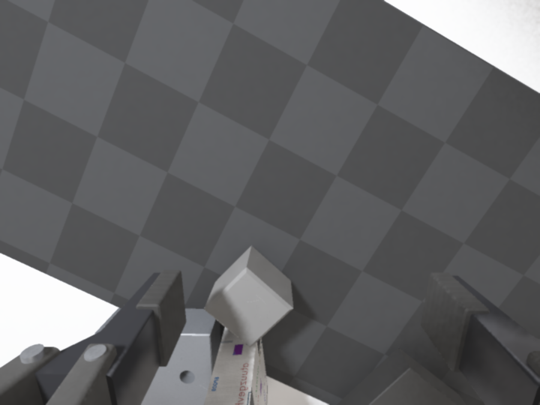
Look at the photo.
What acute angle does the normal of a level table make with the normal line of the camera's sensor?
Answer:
roughly 12 deg
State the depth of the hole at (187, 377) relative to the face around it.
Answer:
roughly 5mm
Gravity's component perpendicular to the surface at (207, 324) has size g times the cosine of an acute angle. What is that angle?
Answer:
roughly 90 deg
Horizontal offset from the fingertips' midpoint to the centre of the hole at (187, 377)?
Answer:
roughly 83mm
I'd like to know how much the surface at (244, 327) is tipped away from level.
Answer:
roughly 0 deg
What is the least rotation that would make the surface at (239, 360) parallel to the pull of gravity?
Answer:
roughly 0 deg
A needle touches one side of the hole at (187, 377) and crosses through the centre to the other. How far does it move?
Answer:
roughly 8mm
